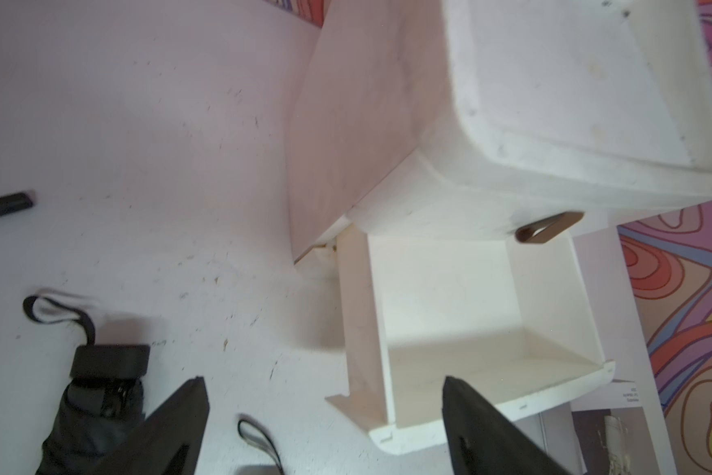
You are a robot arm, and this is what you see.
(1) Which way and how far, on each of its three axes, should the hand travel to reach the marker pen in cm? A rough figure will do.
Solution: left 28, up 1, forward 17
